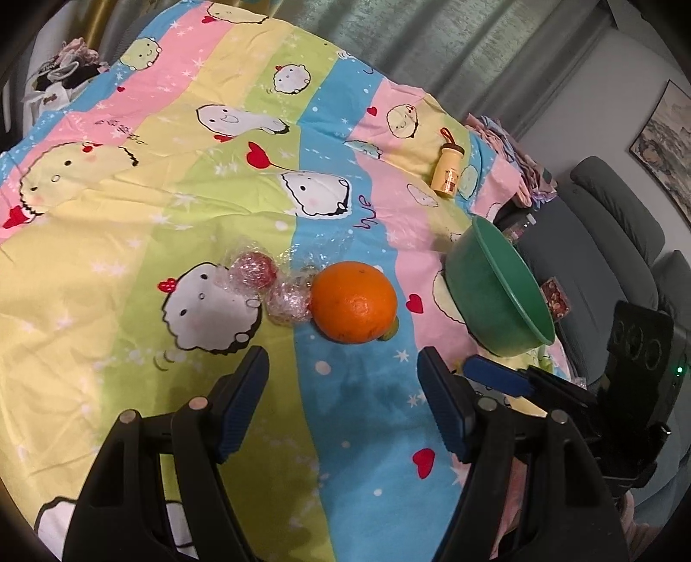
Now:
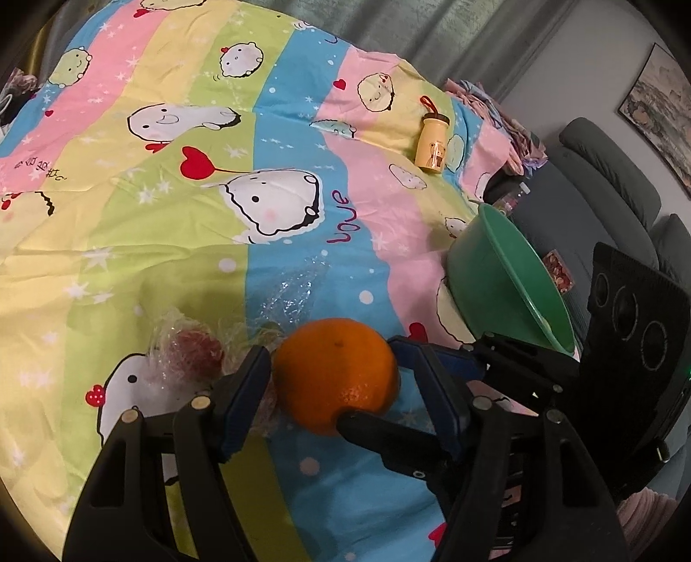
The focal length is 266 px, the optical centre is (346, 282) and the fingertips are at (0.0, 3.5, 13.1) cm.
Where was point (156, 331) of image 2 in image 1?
[225, 254]
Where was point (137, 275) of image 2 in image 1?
[211, 218]
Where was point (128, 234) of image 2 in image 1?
[208, 191]
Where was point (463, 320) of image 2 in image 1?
[454, 303]
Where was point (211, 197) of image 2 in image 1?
[272, 180]
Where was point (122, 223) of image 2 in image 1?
[203, 183]
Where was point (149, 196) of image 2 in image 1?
[223, 170]
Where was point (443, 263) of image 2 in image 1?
[442, 260]
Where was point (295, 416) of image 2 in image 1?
[318, 322]
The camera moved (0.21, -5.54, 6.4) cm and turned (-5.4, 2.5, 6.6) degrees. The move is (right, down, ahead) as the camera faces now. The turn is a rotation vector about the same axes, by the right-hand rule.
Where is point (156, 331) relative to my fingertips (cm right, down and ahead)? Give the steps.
Same point in image 1: (225, 254)
Lens distortion: too large to triangulate
Estimated depth ≈ 12.0 cm
Right of the camera ≈ -10.7 cm
Down from the camera ≈ 2.7 cm
From the fingertips = (right, down, depth) − fingertips = (-10.7, 2.7, 12.0) − (0.0, 3.5, 13.1) = (-10.7, -0.8, -1.1) cm
If I closed now, would that point be between the fingertips? no
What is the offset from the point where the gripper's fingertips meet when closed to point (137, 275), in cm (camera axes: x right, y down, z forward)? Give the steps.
Same point in image 1: (211, 218)
Lens distortion: too large to triangulate
Estimated depth ≈ 12.9 cm
Right of the camera ≈ -13.2 cm
Down from the camera ≈ -0.5 cm
From the fingertips = (right, down, depth) − fingertips = (-13.2, -0.5, 12.9) − (0.0, 3.5, 13.1) = (-13.2, -4.0, -0.2) cm
If I closed now, would that point be between the fingertips? no
